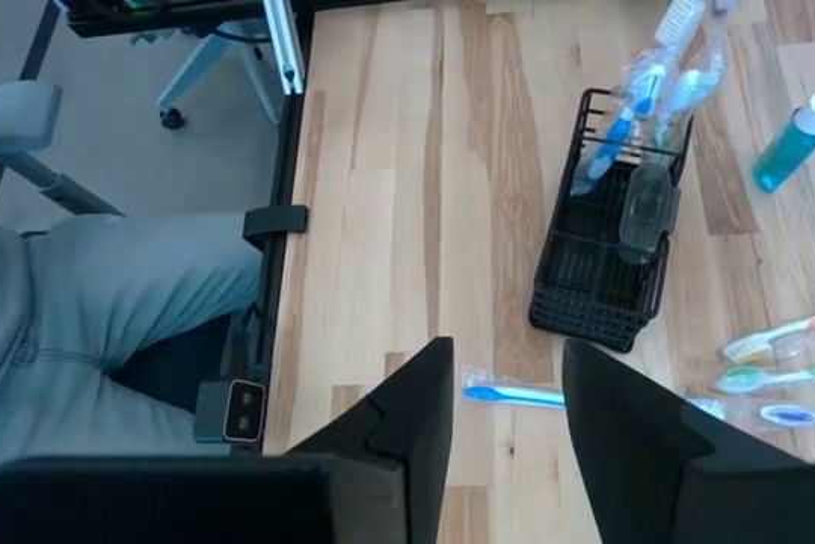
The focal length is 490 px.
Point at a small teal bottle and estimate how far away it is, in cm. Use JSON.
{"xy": [799, 138], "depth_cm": 34.6}
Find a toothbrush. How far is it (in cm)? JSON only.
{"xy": [744, 378], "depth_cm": 35.2}
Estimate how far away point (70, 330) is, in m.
0.671
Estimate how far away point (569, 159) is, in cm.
34.5
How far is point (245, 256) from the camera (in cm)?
73.0
